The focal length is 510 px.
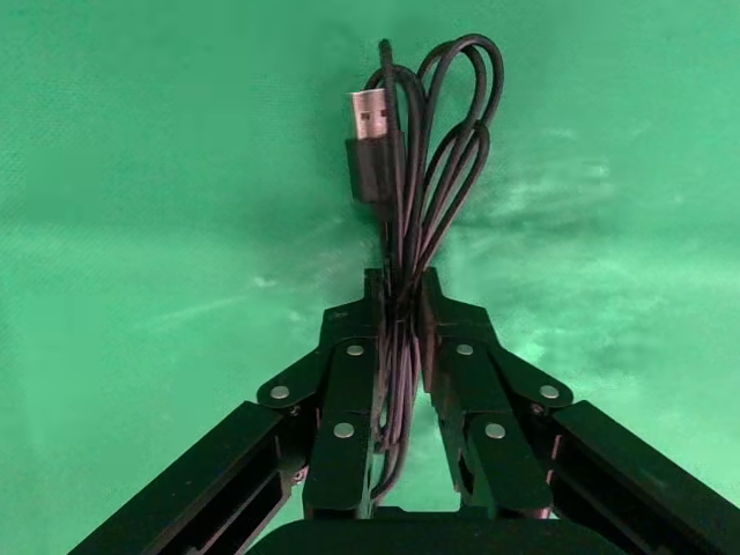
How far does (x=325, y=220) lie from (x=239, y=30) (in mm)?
59

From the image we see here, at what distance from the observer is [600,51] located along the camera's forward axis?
0.487 feet

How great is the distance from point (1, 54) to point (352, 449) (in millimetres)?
145

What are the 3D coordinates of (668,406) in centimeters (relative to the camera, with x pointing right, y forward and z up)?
(11.6, 19.3, -5.0)

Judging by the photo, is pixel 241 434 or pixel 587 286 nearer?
pixel 241 434

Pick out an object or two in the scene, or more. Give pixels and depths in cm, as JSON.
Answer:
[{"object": "USB plug", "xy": [370, 134], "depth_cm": 14.0}]

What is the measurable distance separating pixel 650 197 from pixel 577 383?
0.07 meters

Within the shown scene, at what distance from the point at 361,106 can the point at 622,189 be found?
8.9cm

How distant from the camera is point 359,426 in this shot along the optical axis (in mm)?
90

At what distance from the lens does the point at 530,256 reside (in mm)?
168

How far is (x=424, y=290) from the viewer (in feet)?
0.46

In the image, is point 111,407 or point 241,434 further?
point 111,407

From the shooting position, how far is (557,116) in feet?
0.50

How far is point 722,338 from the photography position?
0.601 feet

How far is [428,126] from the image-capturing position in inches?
5.48

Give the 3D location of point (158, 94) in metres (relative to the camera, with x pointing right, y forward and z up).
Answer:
(-0.061, 0.145, 0.053)

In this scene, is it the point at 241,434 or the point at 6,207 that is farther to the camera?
the point at 6,207

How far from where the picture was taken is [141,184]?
0.15 meters
